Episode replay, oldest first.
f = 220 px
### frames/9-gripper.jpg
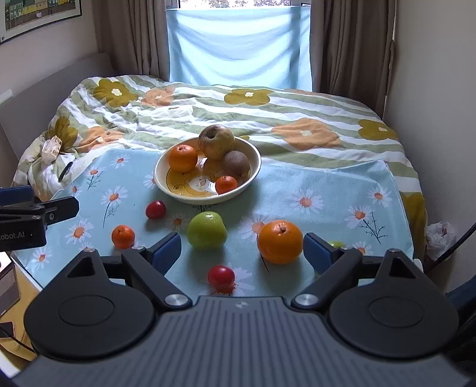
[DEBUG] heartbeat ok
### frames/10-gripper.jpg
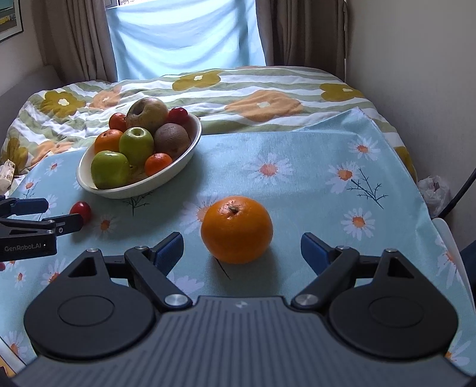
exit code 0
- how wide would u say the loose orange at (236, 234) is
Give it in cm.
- ~5.7 cm
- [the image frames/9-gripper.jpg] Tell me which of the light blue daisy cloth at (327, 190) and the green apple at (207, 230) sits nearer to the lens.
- the green apple
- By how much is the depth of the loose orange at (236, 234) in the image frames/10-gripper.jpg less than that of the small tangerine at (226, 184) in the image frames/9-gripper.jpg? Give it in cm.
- 18.9 cm
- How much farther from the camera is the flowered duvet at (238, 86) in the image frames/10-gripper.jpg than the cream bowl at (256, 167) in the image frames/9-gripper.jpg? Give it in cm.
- 54.9 cm
